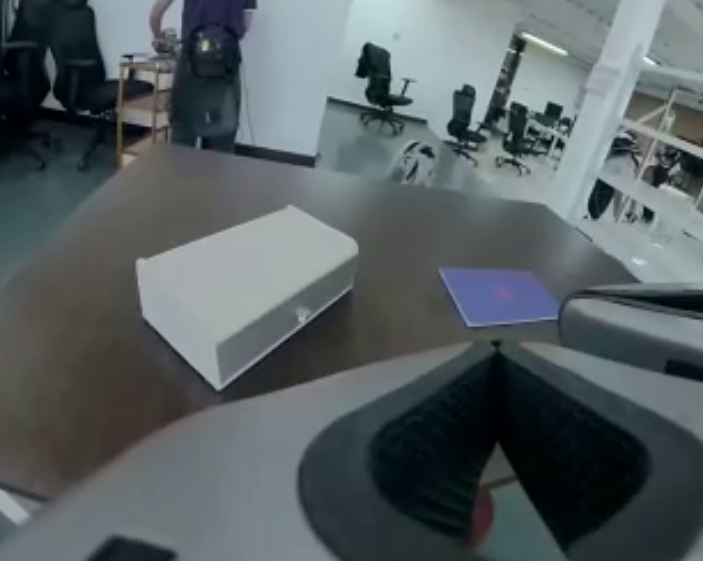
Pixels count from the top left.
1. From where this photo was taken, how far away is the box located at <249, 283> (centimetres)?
41.9 centimetres
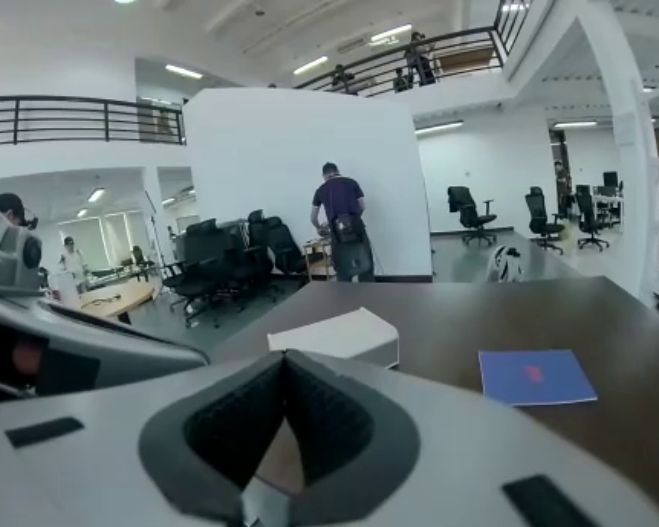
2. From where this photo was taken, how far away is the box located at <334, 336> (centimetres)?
48.5 centimetres
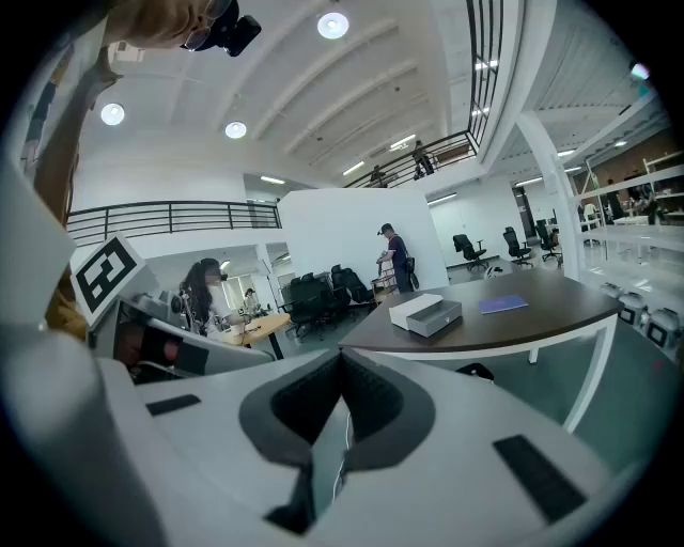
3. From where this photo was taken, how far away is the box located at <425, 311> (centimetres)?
69.8 centimetres
